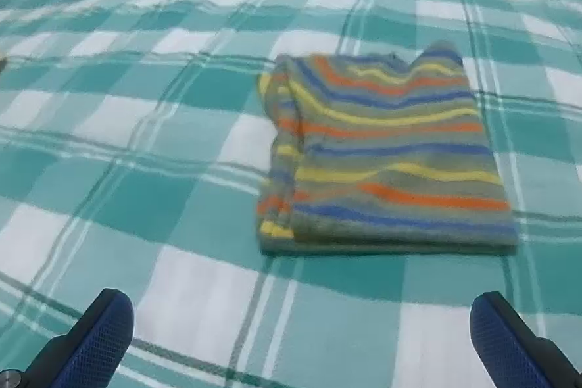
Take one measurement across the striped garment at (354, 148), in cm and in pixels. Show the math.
True span ≈ 19.4 cm
Endpoints: (270, 149), (493, 148)
Apparent span = √((493 - 270)² + (149 - 148)²) = 223 px
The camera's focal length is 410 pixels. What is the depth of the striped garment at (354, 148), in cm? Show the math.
Distance = focal length × true span / apparent span = 410 × 19.4 / 223 = 35.7 cm
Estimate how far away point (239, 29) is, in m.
0.535
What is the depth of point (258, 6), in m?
0.597
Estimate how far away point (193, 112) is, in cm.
40.8
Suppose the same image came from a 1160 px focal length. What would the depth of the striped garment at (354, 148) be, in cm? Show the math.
Distance = focal length × true span / apparent span = 1160 × 19.4 / 223 = 100.9 cm
